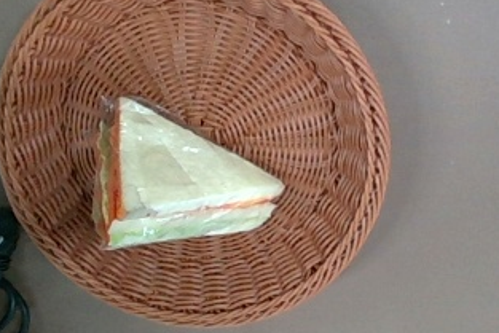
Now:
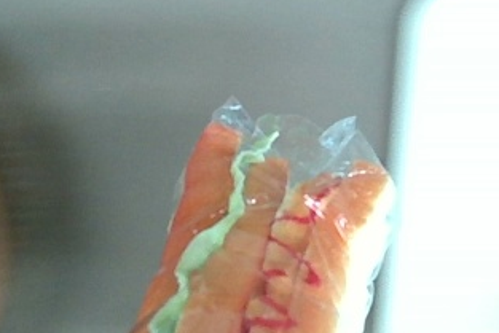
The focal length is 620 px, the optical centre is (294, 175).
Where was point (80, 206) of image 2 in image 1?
[422, 106]
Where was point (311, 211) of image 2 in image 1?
out of view
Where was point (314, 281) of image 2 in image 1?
out of view
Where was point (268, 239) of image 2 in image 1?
out of view
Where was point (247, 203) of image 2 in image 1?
out of view
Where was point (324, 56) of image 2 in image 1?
out of view
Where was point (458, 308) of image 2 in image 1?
out of view
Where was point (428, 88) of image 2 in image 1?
out of view
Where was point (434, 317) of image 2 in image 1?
out of view
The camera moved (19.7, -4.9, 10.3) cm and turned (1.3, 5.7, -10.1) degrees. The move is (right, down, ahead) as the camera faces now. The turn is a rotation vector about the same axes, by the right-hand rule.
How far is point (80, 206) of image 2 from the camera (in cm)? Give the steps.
In image 1: (422, 106)
Lens distortion: small
Without the rotation = (422, 106) rotated by (-1.3, -5.7, 10.1) degrees = (368, 139)
Shift in x = 368 - 80 = 288 px
Pixels from centre = 368 - 294 = 74 px
Depth = (focal length · move right - pixels from centre · move ahead) / shift = (620 · 19.7 - 74 · 10.3) / 288 = (12214 - 762.2) / 288 = 11451.8 / 288 = 39.8 cm
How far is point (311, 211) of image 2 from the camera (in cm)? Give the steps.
In image 1: out of view, so can't triangulate
Depth ≈ 12.7 cm
